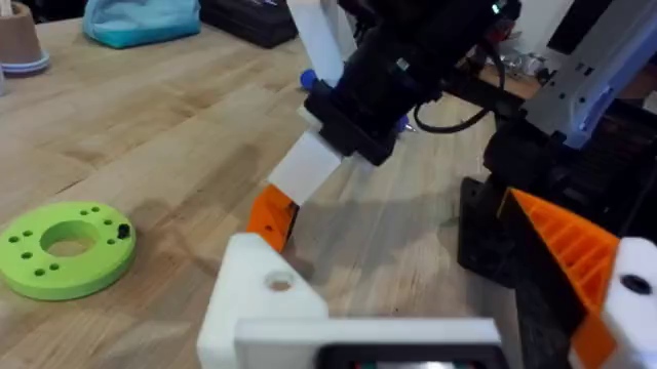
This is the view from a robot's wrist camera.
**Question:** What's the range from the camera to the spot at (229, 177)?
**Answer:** 42.5 centimeters

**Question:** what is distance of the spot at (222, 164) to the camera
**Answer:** 44.1 centimeters

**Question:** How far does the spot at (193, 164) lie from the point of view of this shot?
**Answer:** 42.6 centimeters

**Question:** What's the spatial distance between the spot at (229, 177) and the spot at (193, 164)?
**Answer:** 4.4 centimeters

